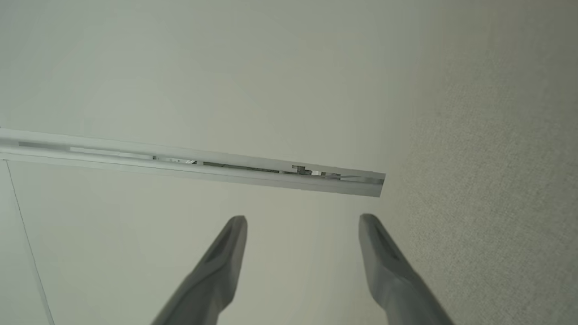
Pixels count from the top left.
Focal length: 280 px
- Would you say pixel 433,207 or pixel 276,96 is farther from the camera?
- Pixel 276,96.
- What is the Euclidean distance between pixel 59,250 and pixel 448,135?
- Approximately 916 mm.
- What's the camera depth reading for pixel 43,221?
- Approximately 689 mm.
